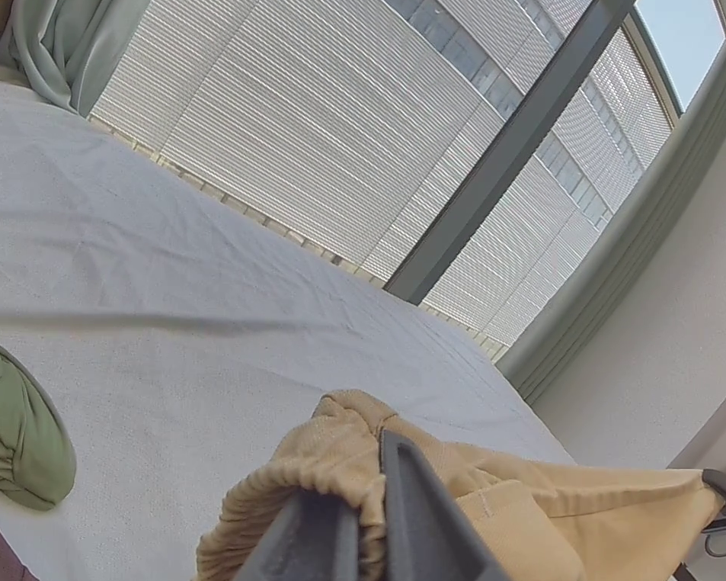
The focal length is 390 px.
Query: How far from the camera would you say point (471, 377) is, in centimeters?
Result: Close to 125.7 cm.
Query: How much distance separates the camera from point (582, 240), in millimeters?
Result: I'd say 1865 mm.
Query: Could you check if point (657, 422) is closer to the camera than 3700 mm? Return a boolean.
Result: true
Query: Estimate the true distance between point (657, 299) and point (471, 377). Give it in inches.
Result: roughly 53.3 in
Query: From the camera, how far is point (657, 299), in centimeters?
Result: Point (657, 299) sits about 182.1 cm away.
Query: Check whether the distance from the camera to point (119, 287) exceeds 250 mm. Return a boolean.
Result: true
